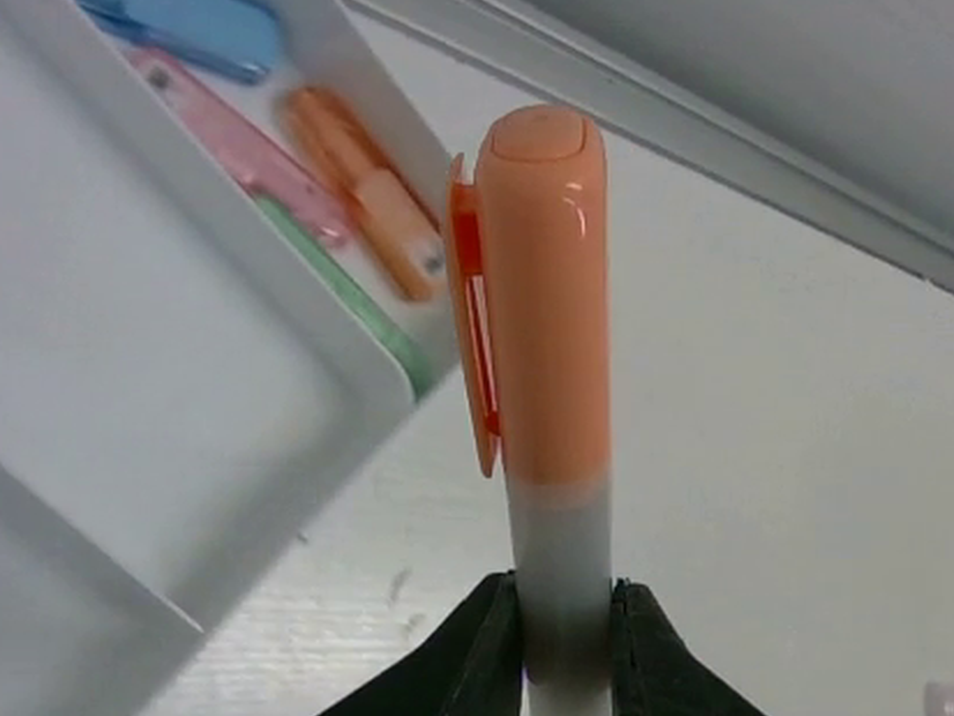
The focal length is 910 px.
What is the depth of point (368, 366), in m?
0.304
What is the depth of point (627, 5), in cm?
43.6
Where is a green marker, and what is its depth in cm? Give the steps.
Position in the image: (396, 340)
Endpoints: (277, 201), (431, 388)
Apparent size = √((431 − 277)² + (388 − 201)²) = 242 px
Actual size ≈ 8.1 cm
Depth = focal length × actual size / apparent size = 910 × 8.1 / 242 = 30.5 cm
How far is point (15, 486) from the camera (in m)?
0.253
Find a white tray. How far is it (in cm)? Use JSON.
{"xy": [114, 391], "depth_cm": 27.5}
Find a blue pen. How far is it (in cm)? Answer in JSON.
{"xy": [148, 5], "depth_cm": 28.3}
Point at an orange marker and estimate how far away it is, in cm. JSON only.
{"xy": [525, 229], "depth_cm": 9.2}
